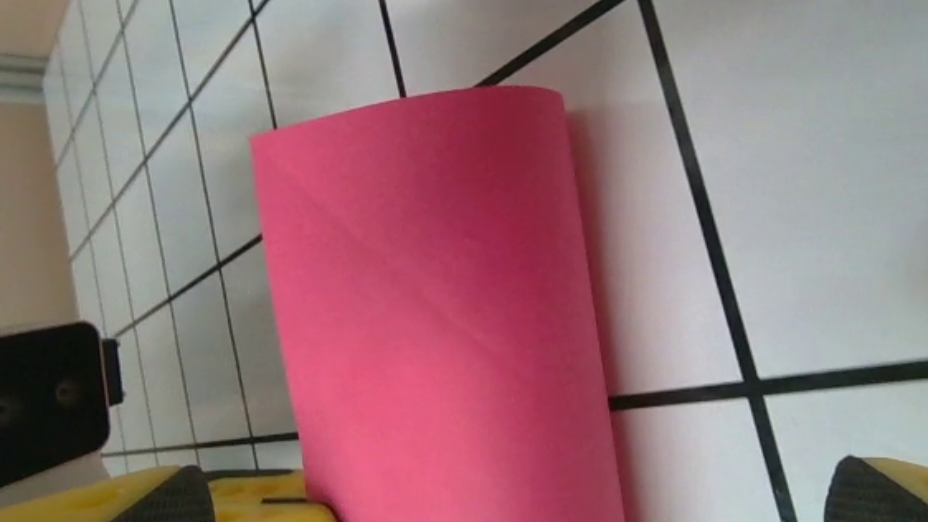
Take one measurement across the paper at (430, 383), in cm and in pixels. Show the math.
Real span ≈ 8.0 cm
Endpoints: (292, 404), (601, 359)
Span in pixels = √((601 - 292)² + (404 - 359)²) = 312 px
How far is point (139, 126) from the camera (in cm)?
45.9
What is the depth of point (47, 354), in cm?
19.6
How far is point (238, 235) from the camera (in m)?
0.346
